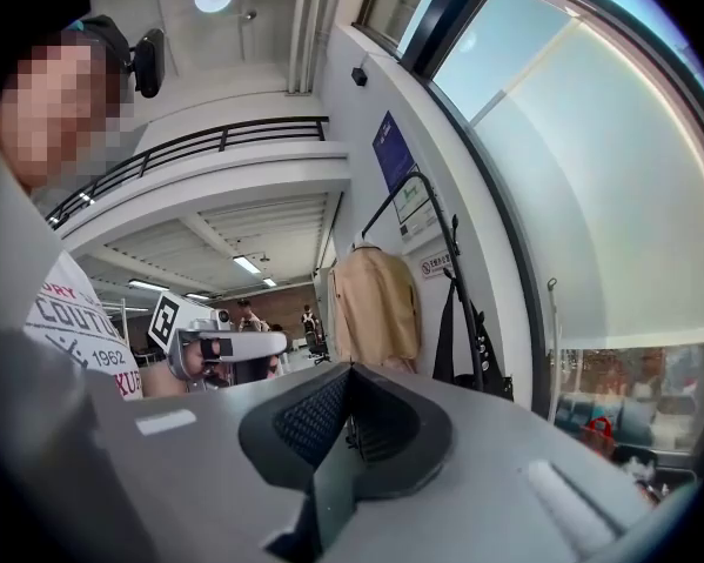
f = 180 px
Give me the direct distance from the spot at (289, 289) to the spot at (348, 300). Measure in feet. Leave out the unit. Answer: 16.0
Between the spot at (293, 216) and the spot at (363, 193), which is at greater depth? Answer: spot at (293, 216)
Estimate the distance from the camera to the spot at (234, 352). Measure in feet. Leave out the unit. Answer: 0.6
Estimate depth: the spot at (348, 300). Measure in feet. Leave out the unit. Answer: 3.4
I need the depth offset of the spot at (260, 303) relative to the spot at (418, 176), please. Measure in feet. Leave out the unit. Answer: 15.5
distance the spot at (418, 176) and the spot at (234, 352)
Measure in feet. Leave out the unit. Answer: 2.3
